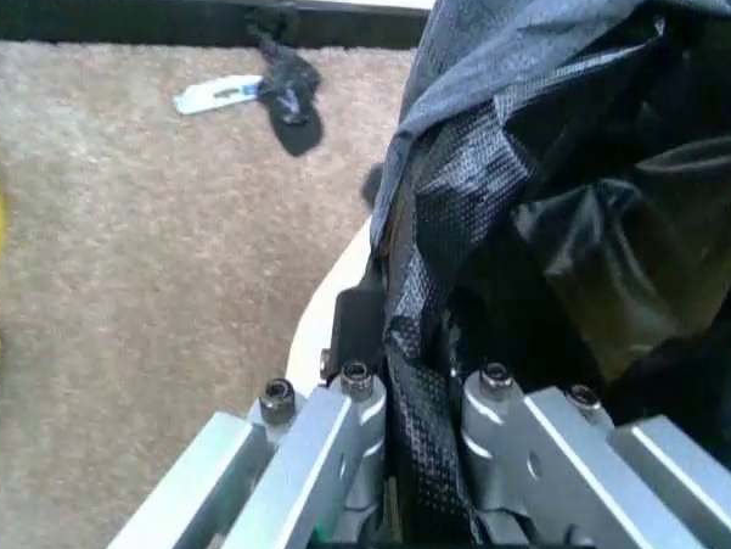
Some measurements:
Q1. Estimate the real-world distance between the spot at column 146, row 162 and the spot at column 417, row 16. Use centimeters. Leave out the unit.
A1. 37

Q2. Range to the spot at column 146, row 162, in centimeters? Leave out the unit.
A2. 39

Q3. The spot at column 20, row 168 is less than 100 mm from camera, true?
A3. no

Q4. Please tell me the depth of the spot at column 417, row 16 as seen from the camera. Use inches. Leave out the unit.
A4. 21

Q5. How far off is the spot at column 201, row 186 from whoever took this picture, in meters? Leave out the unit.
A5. 0.41

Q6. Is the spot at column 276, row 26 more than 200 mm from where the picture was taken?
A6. yes

